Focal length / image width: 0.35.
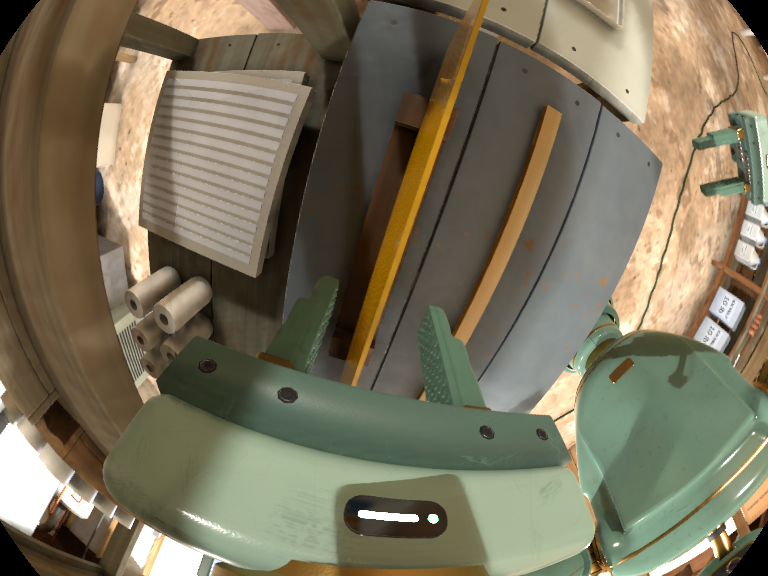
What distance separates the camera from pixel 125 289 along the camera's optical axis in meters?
1.213

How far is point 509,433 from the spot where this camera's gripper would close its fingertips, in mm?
103

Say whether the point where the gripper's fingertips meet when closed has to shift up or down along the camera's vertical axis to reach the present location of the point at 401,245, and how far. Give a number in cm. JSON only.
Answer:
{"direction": "up", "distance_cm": 3.1}

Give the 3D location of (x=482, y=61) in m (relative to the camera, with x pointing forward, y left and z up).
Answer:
(0.188, -0.097, 0.223)

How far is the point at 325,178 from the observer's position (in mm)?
250

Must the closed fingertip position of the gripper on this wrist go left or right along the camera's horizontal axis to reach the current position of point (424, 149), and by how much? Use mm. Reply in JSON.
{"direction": "right", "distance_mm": 24}

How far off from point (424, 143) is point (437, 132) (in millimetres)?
43

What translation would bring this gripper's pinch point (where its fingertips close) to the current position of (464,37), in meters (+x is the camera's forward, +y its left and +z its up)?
(-0.057, -0.045, 0.144)

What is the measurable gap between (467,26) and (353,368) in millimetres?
230

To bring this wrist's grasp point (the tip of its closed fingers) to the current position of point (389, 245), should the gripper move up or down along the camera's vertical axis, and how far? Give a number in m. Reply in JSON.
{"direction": "up", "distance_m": 0.039}

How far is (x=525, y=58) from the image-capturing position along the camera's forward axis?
0.179m

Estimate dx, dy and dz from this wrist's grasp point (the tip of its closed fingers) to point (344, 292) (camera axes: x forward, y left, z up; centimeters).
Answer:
(15.0, 4.2, 0.6)

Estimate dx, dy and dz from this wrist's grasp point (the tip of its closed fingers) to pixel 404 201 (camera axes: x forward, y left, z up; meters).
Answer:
(0.008, -0.015, 0.064)

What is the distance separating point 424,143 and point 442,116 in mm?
43

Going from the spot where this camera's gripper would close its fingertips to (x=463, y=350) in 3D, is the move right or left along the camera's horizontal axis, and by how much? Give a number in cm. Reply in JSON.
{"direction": "right", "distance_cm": 3.8}

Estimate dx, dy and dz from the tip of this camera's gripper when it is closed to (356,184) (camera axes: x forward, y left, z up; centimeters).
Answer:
(9.9, 2.5, 11.2)

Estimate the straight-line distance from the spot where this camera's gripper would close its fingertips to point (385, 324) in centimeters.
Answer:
16.8

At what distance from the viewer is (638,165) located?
208 mm

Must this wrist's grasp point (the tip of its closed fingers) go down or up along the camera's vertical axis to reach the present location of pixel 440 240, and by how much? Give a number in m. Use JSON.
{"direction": "up", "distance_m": 0.060}

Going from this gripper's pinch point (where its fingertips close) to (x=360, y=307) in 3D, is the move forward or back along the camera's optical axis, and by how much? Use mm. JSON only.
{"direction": "forward", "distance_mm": 150}
